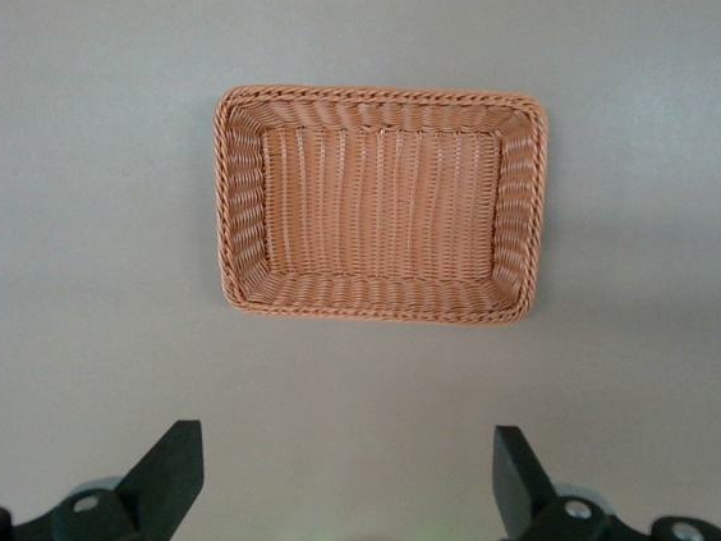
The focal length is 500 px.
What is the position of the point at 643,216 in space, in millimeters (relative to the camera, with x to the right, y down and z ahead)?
(331, -63, 562)

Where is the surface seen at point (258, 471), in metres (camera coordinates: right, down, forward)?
(-0.135, 0.268, 0.667)

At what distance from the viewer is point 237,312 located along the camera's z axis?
0.623 metres

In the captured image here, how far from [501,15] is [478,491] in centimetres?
58.3

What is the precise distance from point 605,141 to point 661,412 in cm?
34.7

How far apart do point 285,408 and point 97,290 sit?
0.914ft

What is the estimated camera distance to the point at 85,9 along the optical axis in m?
0.560

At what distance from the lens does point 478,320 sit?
543mm

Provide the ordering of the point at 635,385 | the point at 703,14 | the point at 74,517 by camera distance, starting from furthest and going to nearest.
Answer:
the point at 635,385, the point at 703,14, the point at 74,517

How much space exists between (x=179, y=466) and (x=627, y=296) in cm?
58.0

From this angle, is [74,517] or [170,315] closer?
[74,517]

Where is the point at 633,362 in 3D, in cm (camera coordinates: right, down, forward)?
(33.8, 11.4, 59.9)

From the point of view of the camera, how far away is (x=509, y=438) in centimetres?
13.7

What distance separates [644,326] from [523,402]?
0.174 meters

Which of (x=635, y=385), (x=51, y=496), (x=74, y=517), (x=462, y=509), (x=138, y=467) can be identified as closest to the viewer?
(x=74, y=517)

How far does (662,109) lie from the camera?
536 millimetres

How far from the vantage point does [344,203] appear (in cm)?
58.1

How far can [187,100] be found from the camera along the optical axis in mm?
574

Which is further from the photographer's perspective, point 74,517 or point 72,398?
point 72,398

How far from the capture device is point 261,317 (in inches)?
24.51

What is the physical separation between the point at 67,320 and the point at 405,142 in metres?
0.480

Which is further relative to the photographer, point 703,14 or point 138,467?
point 703,14

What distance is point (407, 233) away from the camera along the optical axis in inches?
22.93
